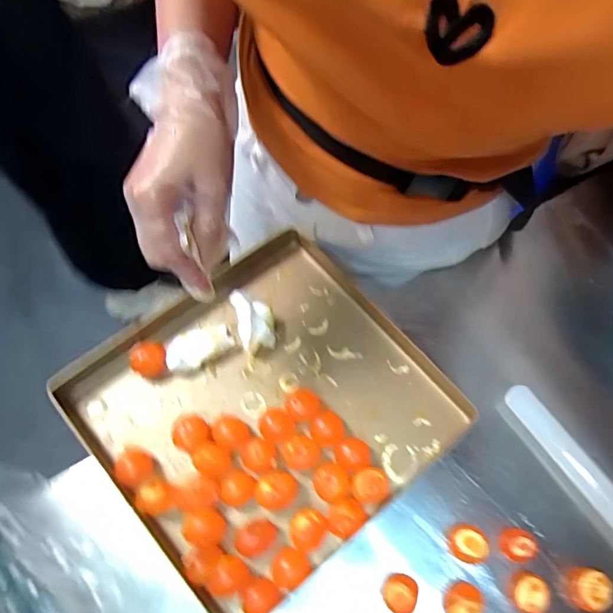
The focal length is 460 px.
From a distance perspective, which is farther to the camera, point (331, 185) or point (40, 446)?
point (40, 446)

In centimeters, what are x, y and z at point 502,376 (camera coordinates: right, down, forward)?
(43.9, 15.9, 96.1)

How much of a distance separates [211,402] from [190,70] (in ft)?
0.876

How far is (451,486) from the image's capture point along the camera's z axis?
1.298 ft

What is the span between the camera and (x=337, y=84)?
0.914ft

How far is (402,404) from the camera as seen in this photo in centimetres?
43.2

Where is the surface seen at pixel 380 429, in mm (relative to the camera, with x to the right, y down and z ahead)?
(72, 120, 423)

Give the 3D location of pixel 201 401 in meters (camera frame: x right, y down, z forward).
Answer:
(-0.096, 0.095, 0.453)

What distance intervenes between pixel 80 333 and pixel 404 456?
1.661 meters

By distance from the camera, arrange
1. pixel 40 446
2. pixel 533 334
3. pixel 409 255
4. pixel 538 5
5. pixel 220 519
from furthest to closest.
pixel 40 446 > pixel 533 334 > pixel 409 255 > pixel 220 519 > pixel 538 5

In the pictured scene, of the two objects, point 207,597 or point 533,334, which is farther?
point 533,334

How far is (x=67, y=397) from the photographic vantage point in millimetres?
448

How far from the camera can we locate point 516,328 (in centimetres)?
96.8

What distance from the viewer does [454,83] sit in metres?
0.205

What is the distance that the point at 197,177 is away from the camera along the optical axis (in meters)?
0.339

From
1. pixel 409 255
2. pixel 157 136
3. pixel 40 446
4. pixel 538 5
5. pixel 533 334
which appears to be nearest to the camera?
pixel 538 5

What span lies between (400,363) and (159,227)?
0.247 metres

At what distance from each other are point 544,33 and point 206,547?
38.9cm

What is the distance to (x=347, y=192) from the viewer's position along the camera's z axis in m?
0.411

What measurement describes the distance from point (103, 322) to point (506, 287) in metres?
1.472

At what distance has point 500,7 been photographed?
0.167 metres

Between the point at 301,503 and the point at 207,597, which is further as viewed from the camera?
the point at 301,503
